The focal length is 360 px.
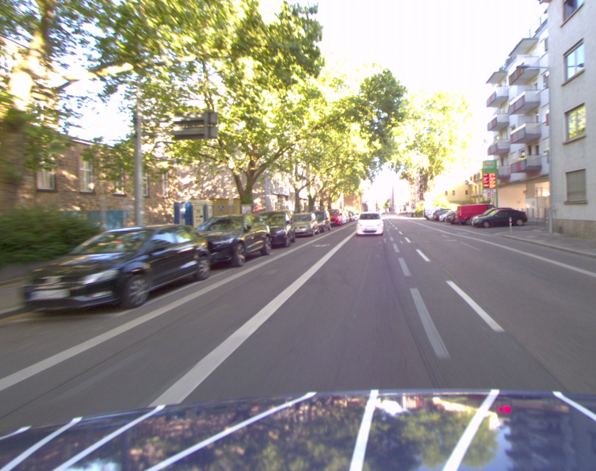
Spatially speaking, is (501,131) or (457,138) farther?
(457,138)

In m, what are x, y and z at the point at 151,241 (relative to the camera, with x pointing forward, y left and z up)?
(8.04, 2.82, -0.08)

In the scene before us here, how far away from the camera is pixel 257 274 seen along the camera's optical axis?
1045 cm

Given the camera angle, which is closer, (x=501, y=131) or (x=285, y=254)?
(x=285, y=254)

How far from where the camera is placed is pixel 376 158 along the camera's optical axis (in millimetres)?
42196

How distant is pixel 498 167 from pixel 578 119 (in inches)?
793

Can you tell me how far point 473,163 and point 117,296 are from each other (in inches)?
2919

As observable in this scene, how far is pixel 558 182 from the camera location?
600 inches

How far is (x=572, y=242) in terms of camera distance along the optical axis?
1300cm

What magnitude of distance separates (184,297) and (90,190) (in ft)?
97.8

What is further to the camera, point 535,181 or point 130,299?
point 535,181

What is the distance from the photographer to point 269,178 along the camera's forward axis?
146 feet

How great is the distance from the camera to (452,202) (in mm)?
71349

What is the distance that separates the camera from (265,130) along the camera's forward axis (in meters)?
19.2

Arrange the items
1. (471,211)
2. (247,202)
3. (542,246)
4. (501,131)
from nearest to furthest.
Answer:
(542,246)
(247,202)
(471,211)
(501,131)

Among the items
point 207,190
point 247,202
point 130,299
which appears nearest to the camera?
point 130,299

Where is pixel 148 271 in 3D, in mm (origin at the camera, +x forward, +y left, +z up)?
(7554, 2670, -644)

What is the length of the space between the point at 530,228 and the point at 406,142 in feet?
161

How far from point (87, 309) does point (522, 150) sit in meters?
36.3

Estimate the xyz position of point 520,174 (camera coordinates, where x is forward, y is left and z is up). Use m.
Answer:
(31.36, -22.16, 5.99)

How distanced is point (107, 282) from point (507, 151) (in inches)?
1509

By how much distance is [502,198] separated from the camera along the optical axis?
128 feet

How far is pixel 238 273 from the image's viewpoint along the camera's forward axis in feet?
36.8
